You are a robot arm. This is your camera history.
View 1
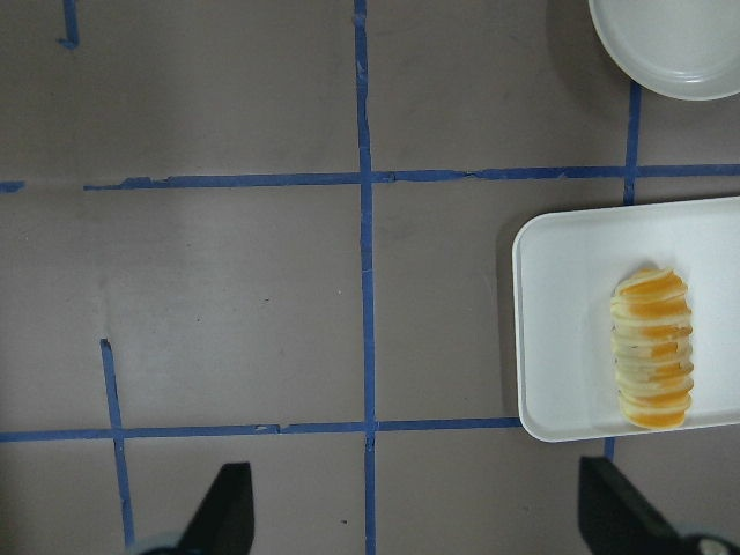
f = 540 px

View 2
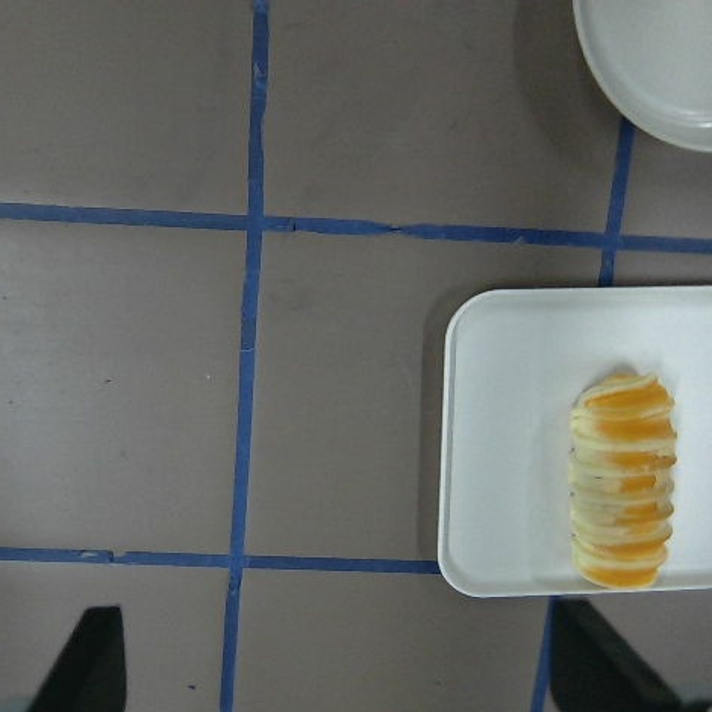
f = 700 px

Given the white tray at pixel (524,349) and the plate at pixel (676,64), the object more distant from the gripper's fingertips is the plate.
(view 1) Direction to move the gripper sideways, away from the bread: left.
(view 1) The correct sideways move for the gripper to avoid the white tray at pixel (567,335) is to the left.
